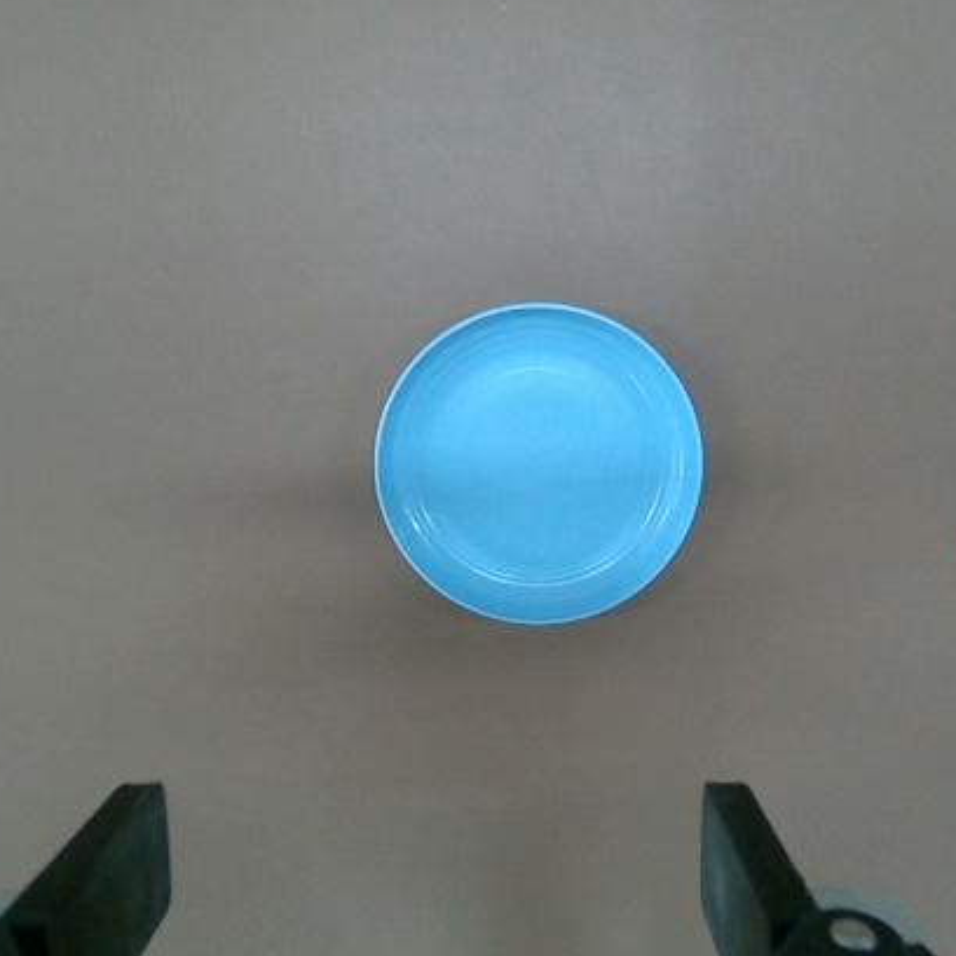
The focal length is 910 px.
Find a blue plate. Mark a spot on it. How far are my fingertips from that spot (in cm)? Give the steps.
Where the fingertips would meet: pixel (437, 803), depth ≈ 16.4 cm
Blue plate: pixel (537, 460), depth ≈ 56.0 cm
Ahead = object depth - fingertip depth = 56.0 - 16.4 = 39.6 cm
Right of the fingertips ≈ 3.7 cm
Down from the fingertips ≈ -6.2 cm
Distance = √(ahead² + right² + down²) = √(39.6² + 3.7² + (-6.2)²) = 40.3 cm
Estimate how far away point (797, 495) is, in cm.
57.0
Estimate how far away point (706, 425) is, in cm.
56.2
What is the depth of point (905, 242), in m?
0.538
